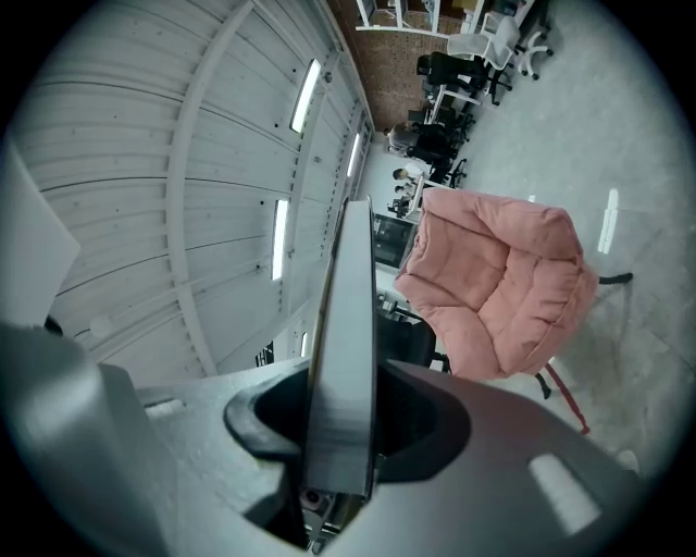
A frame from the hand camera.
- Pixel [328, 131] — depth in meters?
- 3.15 metres
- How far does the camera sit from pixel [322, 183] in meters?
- 3.86 metres
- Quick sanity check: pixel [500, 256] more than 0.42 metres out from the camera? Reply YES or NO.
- YES
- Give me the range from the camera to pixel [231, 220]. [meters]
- 1.90 metres
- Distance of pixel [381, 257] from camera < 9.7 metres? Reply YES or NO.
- YES
